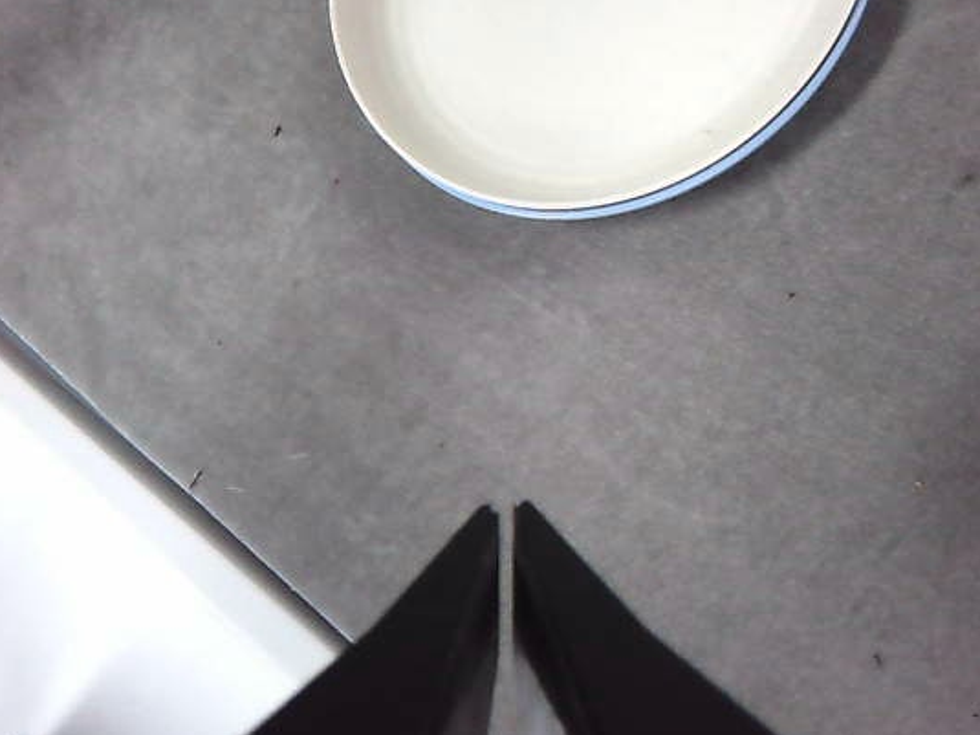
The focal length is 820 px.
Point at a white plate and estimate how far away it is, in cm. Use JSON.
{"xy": [566, 55], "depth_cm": 32.7}
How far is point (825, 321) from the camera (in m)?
0.275
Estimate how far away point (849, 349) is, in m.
0.271
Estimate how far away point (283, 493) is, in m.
0.336
